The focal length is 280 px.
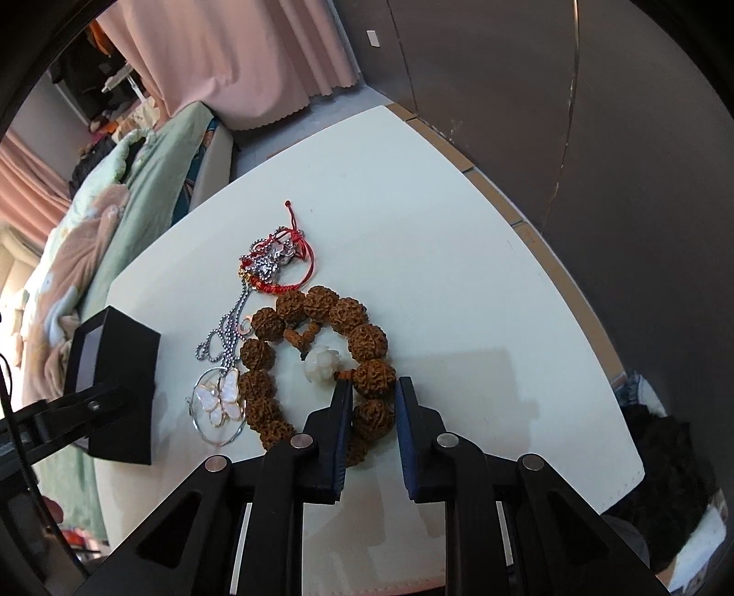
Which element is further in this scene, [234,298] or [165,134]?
[165,134]

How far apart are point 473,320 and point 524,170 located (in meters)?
0.611

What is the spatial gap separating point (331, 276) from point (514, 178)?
65.3cm

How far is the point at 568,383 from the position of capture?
0.097m

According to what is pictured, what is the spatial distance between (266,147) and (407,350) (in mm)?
1461

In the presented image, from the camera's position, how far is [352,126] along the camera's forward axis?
22.8 cm

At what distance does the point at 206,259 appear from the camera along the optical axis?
20.8 centimetres

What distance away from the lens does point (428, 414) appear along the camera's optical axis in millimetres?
92

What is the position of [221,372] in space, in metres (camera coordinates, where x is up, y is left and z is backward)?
(-0.036, 0.093, -0.157)

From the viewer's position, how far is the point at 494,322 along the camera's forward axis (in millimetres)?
120

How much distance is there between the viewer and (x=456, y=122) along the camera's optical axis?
69.2 centimetres

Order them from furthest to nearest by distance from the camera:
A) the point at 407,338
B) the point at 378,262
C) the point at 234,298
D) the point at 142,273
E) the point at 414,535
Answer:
the point at 142,273 → the point at 234,298 → the point at 378,262 → the point at 407,338 → the point at 414,535

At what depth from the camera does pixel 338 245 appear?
167mm

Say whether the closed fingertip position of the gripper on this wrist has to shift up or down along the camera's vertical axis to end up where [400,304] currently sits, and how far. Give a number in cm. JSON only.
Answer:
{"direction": "up", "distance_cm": 4.2}

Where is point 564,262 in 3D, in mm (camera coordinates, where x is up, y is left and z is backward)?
(124, -449, -536)

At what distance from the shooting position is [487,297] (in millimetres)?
126

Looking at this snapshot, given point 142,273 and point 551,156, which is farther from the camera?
point 551,156

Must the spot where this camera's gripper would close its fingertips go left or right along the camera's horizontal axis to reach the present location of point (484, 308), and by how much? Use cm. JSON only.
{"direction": "right", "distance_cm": 5.1}

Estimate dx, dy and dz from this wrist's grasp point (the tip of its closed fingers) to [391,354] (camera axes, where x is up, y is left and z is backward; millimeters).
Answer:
(18, -8, -1)

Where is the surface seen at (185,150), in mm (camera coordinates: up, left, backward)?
(531, 596, -644)

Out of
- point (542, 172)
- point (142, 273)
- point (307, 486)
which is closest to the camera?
point (307, 486)

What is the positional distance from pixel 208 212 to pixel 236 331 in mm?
164

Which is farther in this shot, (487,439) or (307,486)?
(487,439)

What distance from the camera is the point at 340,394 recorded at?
0.341ft

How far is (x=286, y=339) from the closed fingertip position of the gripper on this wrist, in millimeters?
53

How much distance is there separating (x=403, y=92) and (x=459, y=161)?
18.93 inches

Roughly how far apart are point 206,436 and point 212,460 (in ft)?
0.330
